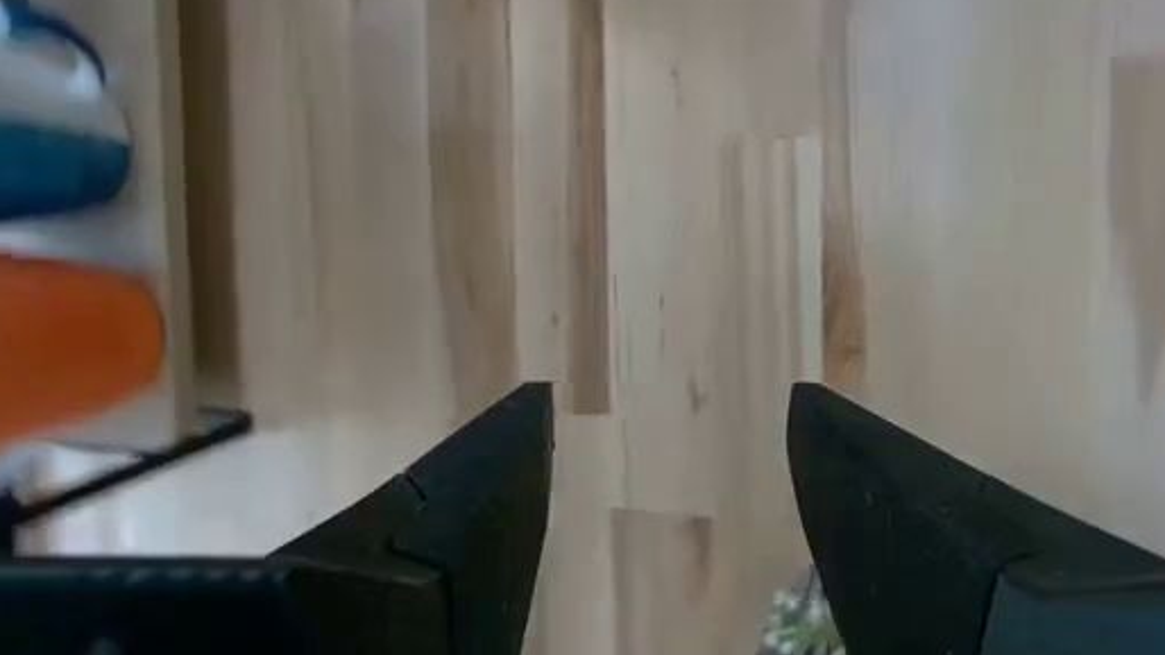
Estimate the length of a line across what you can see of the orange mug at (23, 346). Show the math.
Physical span ≈ 7.4 cm
Opposite edges: (23, 259), (23, 440)
Apparent span = 440 − 259 = 181 px
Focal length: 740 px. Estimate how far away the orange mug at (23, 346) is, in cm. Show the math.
Distance from the camera = focal length × physical span ÷ apparent span = 740 × 7.4 ÷ 181 = 30.3 cm
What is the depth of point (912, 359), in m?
0.27
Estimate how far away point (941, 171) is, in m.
0.26
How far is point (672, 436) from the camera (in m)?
0.30
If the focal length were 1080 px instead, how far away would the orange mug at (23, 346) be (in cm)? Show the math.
Distance from the camera = focal length × physical span ÷ apparent span = 1080 × 7.4 ÷ 181 = 44.2 cm
